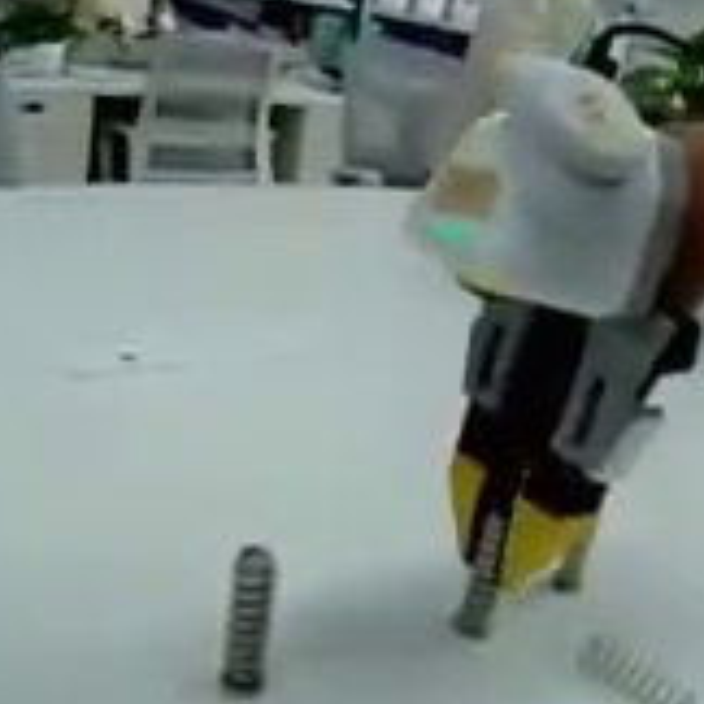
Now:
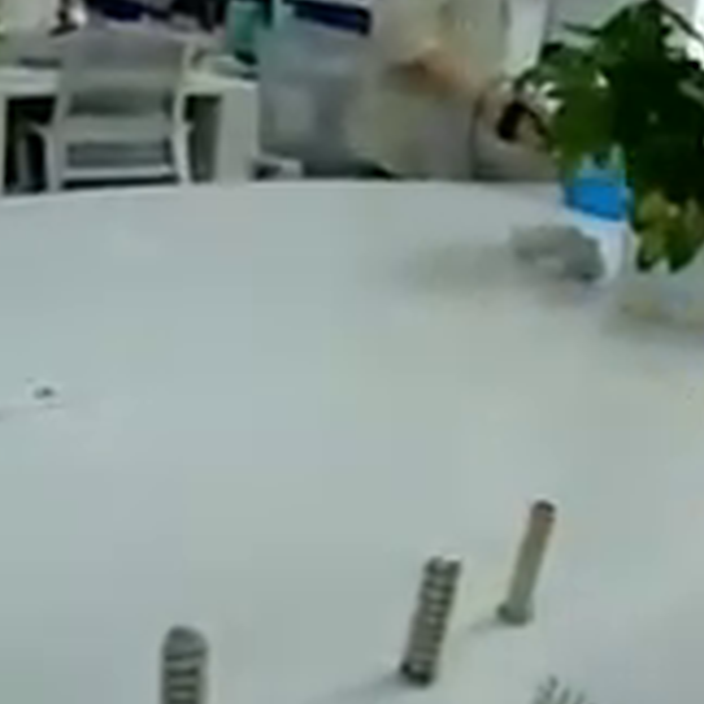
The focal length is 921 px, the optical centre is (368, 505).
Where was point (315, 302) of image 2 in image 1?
[390, 296]
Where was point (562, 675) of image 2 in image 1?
[608, 637]
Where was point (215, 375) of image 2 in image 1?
[291, 353]
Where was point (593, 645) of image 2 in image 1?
[639, 611]
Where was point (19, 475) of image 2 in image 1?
[100, 426]
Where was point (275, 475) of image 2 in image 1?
[345, 443]
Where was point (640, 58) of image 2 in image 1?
out of view
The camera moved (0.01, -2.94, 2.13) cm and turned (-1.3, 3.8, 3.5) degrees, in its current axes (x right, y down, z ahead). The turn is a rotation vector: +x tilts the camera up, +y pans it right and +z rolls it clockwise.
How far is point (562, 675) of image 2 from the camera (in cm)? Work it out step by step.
In image 1: (608, 637)
Lens distortion: too large to triangulate
Depth by eye ≈ 38.4 cm
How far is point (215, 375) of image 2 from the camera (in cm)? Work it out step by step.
In image 1: (291, 353)
Lens distortion: small
With the camera's turn undone = (291, 353) rotated by (1.3, -3.8, -3.5) degrees = (219, 337)
Disparity in y = 337 − 375 = -38 px
Pixels from centre = 337 − 505 = -168 px
Depth = (focal length × move down − pixels from centre × move ahead) ÷ disparity = (921 × (-2.94) − (-168) × 2.13) ÷ (-38) = (-2707.74 − (-357.84)) ÷ (-38) = -2349.9 ÷ (-38) = 61.8 cm
